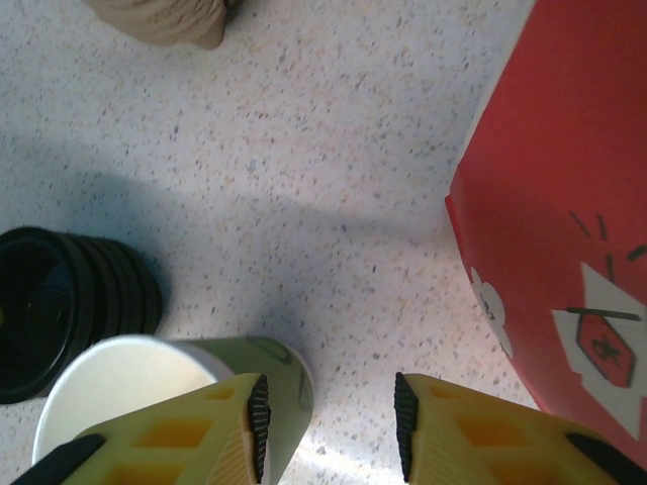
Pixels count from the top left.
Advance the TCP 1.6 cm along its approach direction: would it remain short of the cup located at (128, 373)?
Yes

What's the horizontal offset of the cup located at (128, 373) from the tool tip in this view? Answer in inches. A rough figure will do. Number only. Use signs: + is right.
-3

